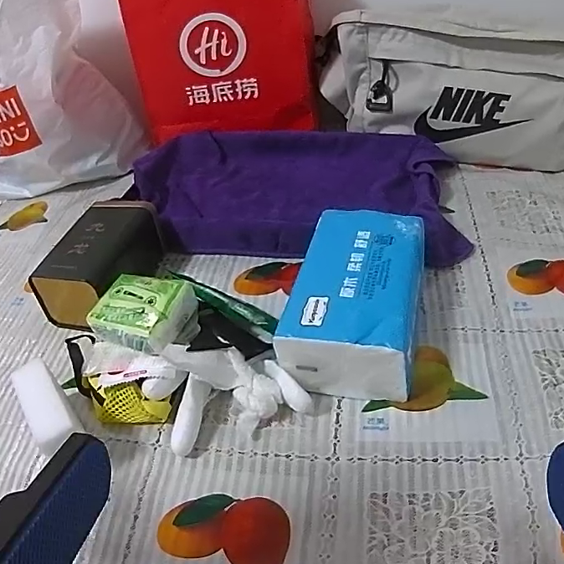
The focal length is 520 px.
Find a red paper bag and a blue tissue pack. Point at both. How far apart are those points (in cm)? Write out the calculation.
Red paper bag: at (218, 29), depth ≈ 56.3 cm
Blue tissue pack: at (344, 335), depth ≈ 33.0 cm
Offset across the image ≈ 37.8 cm
Depth offset = 56.3 − 33.0 = 23.3 cm
Total distance = √(offset across the image² + depth offset²) = √(37.8² + 23.3²) = 44.4 cm
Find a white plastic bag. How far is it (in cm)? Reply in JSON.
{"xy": [47, 120], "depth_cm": 54.6}
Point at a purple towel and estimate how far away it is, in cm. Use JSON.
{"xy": [228, 192], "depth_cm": 58.8}
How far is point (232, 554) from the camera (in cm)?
27.4
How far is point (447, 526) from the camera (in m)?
0.28
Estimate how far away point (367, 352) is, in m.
0.33
